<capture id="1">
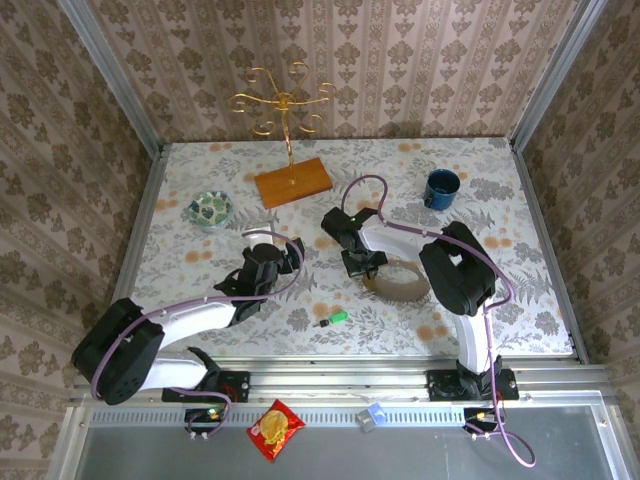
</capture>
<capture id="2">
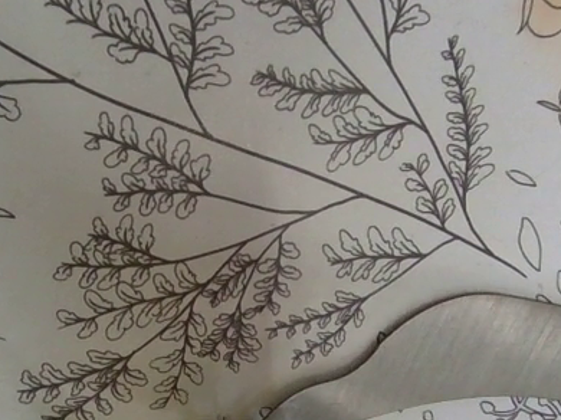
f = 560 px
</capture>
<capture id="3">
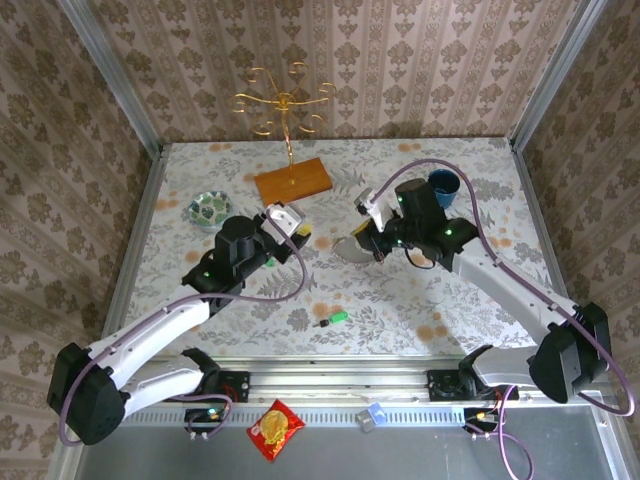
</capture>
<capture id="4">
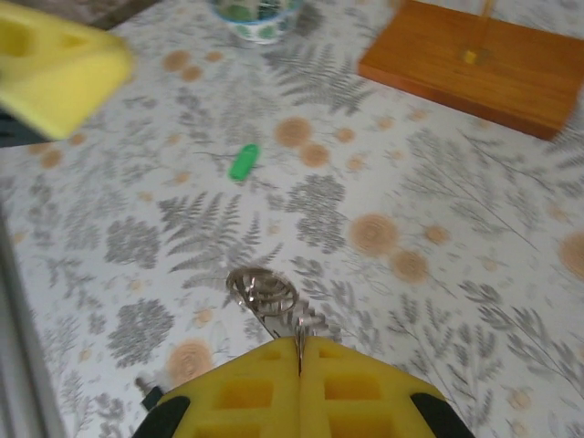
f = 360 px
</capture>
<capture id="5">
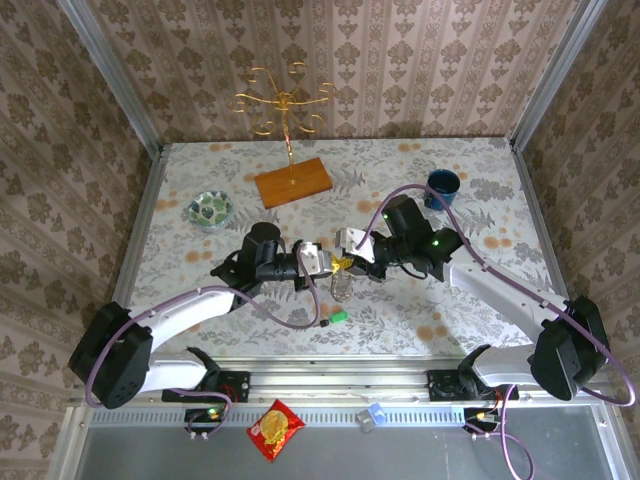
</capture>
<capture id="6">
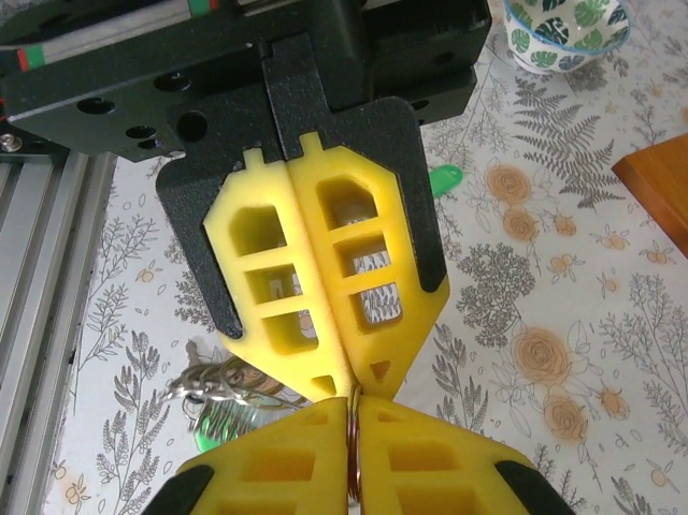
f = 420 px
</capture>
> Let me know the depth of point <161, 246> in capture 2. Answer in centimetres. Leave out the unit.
8.5
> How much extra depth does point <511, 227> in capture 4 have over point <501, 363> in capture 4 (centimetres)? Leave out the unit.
4.3
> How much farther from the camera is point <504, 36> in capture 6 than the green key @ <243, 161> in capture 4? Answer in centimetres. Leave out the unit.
6.8
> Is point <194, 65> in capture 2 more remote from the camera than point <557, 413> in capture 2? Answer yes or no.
no
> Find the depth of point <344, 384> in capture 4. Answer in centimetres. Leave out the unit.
7.1
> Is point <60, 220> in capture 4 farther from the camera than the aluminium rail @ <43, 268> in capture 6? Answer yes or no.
yes
